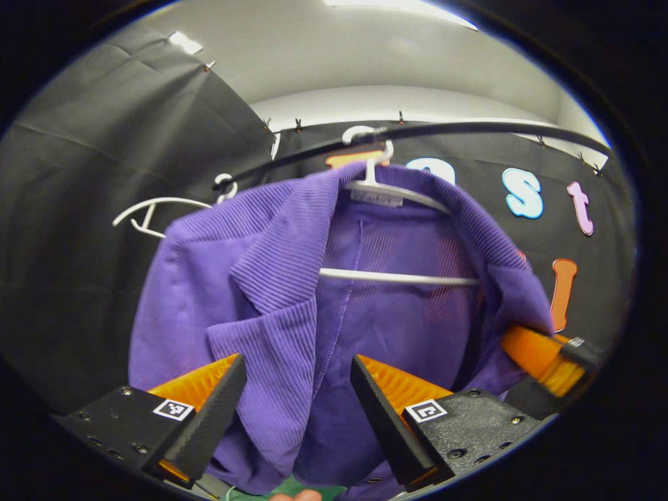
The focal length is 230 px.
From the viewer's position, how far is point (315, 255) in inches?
7.65

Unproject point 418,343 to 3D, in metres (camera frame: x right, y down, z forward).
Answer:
(0.096, 0.113, 0.213)

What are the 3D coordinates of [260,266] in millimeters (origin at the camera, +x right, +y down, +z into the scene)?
(-65, 17, 190)

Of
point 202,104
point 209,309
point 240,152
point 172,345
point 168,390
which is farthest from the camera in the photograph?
point 240,152

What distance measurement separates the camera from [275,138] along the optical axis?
1.11 metres

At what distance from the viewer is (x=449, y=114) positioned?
1.32 m

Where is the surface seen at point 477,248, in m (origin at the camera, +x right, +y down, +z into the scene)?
(0.151, -0.003, 0.198)

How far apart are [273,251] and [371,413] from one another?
0.550ft

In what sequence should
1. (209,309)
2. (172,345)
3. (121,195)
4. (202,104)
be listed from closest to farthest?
1. (172,345)
2. (209,309)
3. (121,195)
4. (202,104)

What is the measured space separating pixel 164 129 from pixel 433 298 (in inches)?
32.37

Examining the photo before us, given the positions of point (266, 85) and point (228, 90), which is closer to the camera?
point (228, 90)

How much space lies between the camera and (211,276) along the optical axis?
17.5 cm

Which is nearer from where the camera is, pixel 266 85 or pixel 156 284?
pixel 156 284

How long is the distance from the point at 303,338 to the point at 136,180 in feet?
2.08

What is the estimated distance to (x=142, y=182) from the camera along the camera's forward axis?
1.374ft

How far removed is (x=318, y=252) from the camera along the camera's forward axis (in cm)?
19.5

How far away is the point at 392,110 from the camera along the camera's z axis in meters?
1.52

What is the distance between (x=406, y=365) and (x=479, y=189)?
89.7 centimetres

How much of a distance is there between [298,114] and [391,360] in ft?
7.99

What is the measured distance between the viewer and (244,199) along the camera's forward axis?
0.747ft

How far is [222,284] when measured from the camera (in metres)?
0.18

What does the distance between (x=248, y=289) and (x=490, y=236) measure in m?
0.24

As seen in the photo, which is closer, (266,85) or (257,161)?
(257,161)
